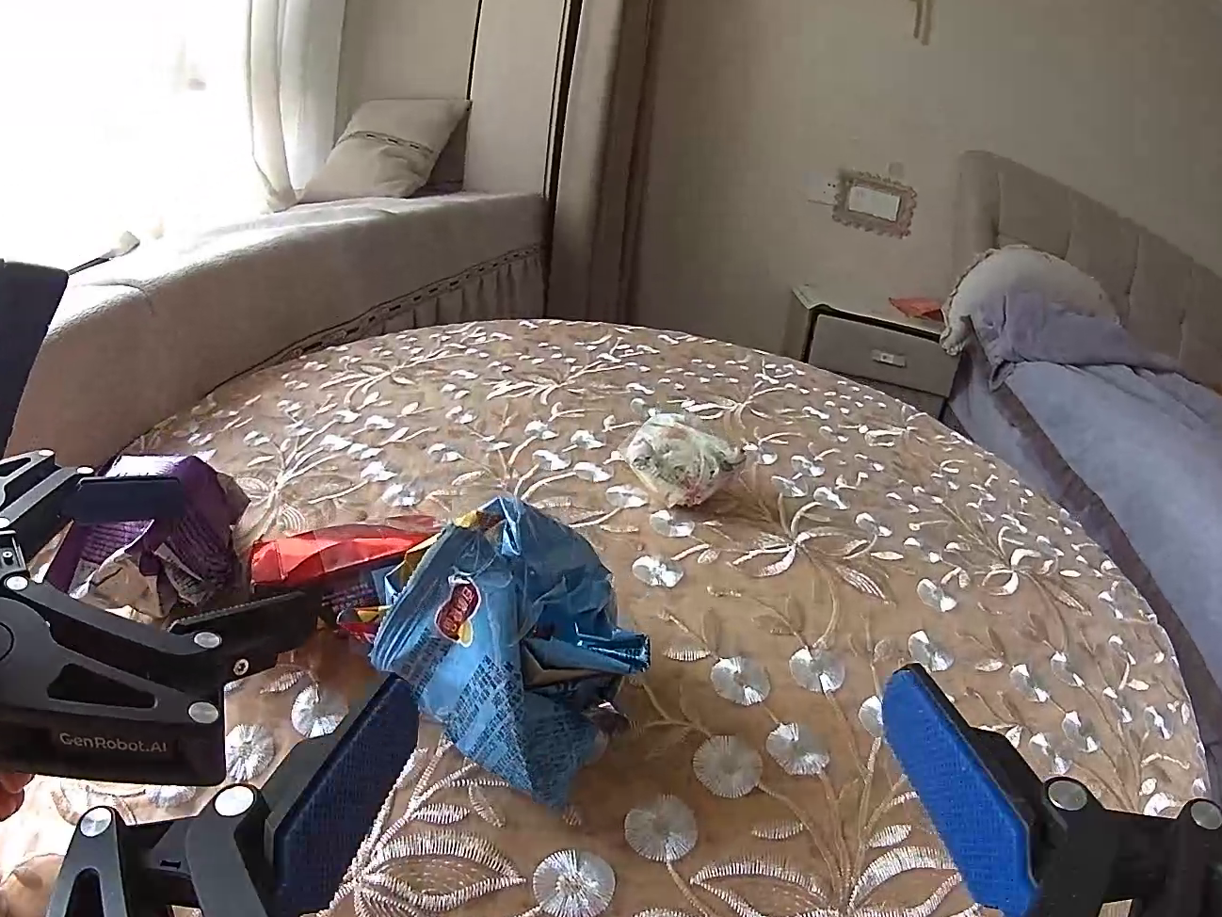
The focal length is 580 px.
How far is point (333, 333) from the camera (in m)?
0.59
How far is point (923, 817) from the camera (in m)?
0.17
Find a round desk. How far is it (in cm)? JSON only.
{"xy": [841, 560], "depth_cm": 29.7}
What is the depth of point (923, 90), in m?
1.31
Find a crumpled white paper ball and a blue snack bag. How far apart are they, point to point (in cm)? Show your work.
Crumpled white paper ball: at (685, 461), depth ~ 30.5 cm
Blue snack bag: at (511, 645), depth ~ 14.4 cm
Difference in the image plane ~ 8.3 cm
Depth difference = 30.5 - 14.4 = 16.1 cm
Distance = sqrt(difference in the image plane**2 + depth difference**2) = sqrt(8.3**2 + 16.1**2) = 18.1 cm
